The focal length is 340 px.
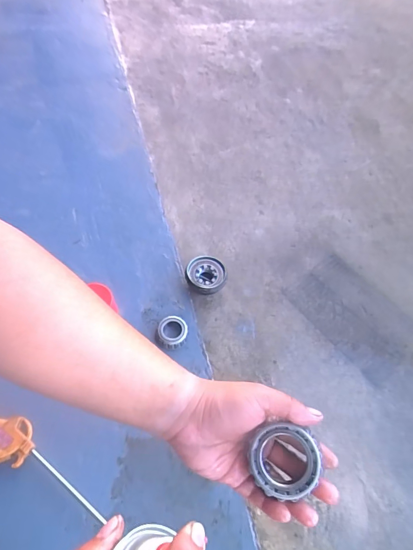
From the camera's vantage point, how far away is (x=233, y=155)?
83.2 cm

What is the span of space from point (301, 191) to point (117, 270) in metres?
0.44

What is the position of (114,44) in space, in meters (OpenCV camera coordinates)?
(-0.295, -0.741, 1.098)

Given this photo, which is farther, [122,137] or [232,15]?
[232,15]

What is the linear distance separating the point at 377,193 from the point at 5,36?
4.022ft

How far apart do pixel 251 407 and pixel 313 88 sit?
1.02 metres

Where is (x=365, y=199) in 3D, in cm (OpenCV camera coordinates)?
(34.6, -16.5, 74.5)

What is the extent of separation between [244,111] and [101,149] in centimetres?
39.7

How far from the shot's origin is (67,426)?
0.48 m

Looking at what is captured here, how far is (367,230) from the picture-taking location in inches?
27.97

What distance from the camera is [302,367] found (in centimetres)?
54.9

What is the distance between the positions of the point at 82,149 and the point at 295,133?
534 millimetres

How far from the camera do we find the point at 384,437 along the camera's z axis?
1.622ft

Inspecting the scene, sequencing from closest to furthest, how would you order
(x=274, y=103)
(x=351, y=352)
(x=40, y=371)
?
(x=40, y=371), (x=351, y=352), (x=274, y=103)

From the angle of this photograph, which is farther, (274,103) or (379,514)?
(274,103)

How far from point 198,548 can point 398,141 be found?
0.93 meters

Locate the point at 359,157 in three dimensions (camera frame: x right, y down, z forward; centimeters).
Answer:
(37.0, -28.6, 82.7)

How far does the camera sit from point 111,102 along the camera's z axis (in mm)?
943

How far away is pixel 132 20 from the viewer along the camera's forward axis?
3.995 feet

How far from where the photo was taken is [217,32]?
118.8cm

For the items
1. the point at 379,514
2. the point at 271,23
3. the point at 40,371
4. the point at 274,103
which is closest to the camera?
the point at 40,371

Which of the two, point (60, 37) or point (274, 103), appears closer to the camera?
point (274, 103)

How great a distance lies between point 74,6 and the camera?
4.084ft
